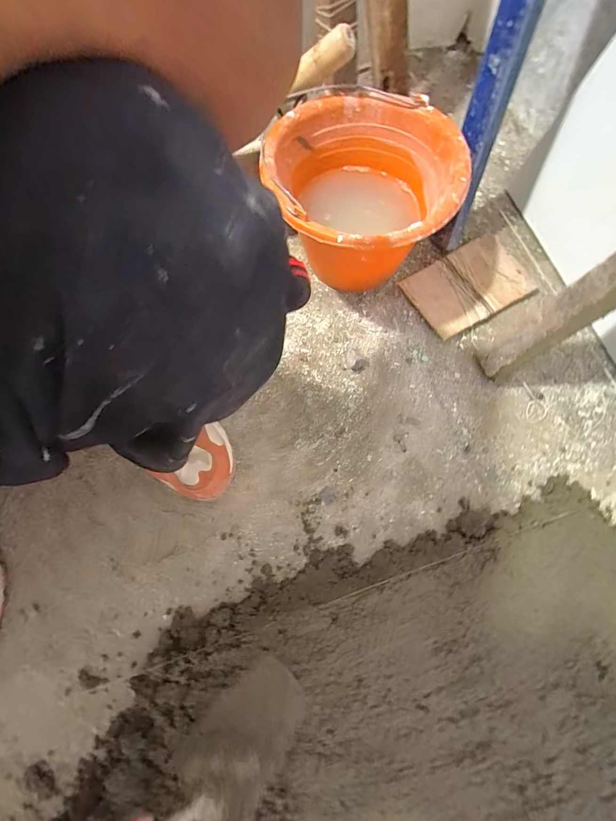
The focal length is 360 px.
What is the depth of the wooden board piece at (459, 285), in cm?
55.9
